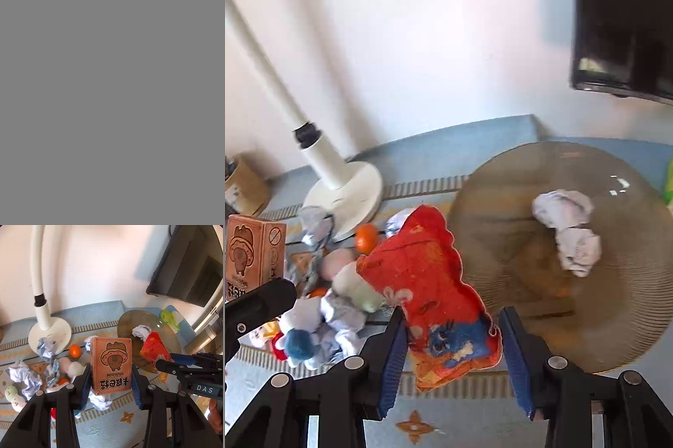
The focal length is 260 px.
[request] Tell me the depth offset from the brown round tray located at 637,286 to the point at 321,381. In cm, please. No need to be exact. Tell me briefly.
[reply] Something like -16 cm.
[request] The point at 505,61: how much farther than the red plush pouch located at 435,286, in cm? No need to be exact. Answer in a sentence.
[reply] The point at 505,61 is 19 cm farther back.
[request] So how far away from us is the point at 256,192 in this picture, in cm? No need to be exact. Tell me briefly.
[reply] Close to 44 cm.
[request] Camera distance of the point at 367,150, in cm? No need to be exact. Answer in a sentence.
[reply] It's roughly 45 cm from the lens.
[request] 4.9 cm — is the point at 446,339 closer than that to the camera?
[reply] no
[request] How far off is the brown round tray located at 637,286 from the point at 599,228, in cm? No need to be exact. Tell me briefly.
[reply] Close to 9 cm.
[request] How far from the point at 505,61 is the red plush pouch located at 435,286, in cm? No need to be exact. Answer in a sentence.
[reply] My estimate is 33 cm.
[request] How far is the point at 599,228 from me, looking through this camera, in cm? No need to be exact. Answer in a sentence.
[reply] The point at 599,228 sits about 29 cm away.
